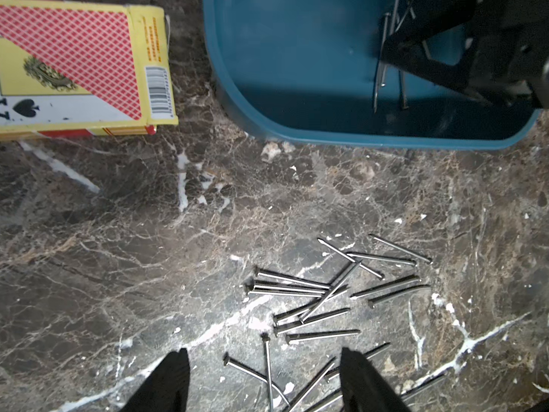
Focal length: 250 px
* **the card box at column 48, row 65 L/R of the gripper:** left
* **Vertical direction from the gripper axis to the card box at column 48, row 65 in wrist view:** up
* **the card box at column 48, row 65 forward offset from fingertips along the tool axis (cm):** 9.9
